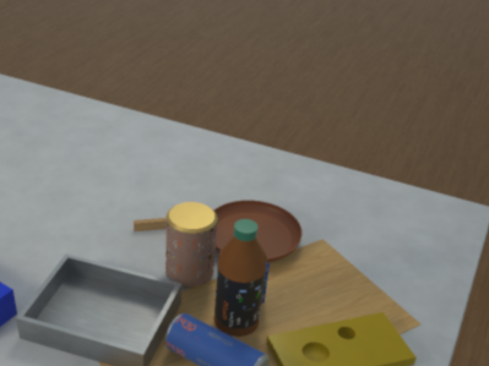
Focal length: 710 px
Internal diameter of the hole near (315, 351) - 3.6cm
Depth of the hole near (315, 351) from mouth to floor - 0.9cm
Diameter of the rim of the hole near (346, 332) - 2.5cm
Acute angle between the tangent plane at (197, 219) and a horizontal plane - 0°
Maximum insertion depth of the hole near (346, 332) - 1.3cm
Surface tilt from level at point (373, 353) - 0°
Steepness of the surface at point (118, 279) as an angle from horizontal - 89°
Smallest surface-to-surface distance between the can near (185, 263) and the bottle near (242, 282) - 5.2cm
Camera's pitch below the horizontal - 33°
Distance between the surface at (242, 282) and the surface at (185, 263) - 13.2cm
